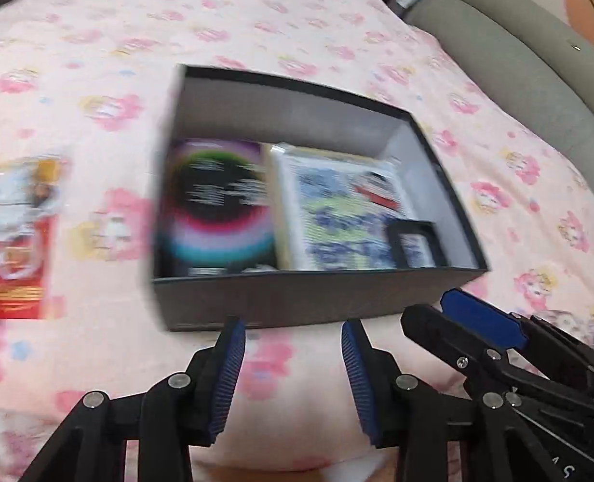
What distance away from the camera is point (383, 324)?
0.949ft

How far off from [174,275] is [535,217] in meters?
0.575

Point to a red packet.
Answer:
(20,244)

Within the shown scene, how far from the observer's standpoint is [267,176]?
0.974ft

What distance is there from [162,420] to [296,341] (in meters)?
0.209

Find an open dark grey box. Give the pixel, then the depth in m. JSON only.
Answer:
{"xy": [293, 298], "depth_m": 0.203}

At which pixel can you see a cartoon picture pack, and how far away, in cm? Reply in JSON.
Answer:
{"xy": [341, 211], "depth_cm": 30.9}

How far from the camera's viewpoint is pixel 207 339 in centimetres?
23.5

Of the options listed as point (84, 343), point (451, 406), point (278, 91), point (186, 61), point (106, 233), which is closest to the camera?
point (451, 406)

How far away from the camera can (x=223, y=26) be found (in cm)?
53.5

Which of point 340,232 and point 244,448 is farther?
point 340,232

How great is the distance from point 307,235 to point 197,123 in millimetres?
191

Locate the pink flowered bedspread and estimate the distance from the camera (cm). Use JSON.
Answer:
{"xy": [100, 57], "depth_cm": 36.3}

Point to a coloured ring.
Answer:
(216, 211)

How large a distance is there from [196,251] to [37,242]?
17.3 centimetres

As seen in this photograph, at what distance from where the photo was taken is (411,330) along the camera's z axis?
13.4 centimetres

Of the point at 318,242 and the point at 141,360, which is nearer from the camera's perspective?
the point at 141,360

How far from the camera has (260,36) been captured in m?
0.550

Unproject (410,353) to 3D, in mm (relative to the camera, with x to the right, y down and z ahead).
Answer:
(121, 118, 283)

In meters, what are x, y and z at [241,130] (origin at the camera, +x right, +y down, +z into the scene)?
(-0.068, -0.137, 0.343)

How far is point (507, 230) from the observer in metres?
0.425

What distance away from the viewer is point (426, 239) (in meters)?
0.325
